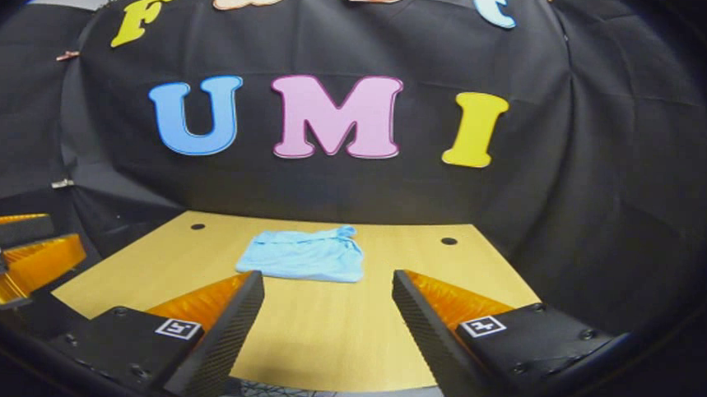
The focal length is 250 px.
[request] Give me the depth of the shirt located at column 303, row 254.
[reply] 72.4 centimetres
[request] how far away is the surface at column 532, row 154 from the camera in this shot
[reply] 72.5 centimetres
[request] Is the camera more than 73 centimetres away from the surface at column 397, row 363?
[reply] no
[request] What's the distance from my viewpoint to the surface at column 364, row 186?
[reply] 81.4 centimetres
